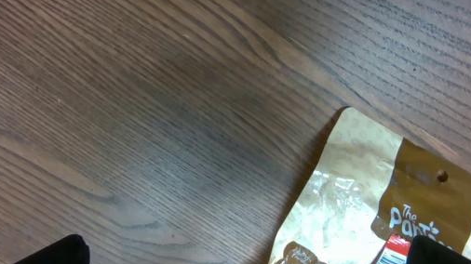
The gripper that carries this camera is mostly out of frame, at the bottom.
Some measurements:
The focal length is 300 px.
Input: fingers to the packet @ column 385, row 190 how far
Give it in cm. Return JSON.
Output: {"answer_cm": 12.8}
